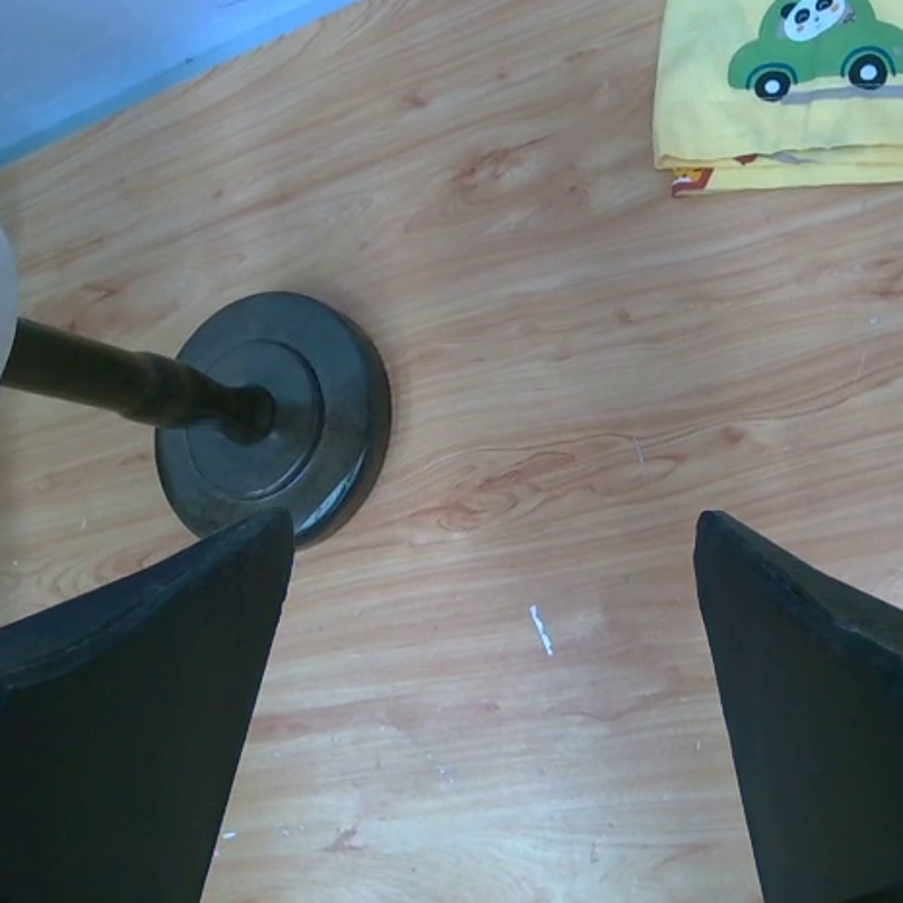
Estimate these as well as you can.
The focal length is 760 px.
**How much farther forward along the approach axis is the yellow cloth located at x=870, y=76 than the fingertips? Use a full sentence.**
In the pointing direction, the distance still to close between the jaws and the yellow cloth located at x=870, y=76 is 0.285 m.

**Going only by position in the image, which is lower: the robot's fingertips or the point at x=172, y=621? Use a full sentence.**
The point at x=172, y=621 is lower in the image.

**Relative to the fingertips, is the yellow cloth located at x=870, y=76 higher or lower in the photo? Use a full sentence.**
In the photo, the yellow cloth located at x=870, y=76 appears higher than the fingertips.

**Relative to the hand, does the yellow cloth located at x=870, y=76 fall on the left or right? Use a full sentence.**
In the photo, the yellow cloth located at x=870, y=76 is found to the right of the gripper.

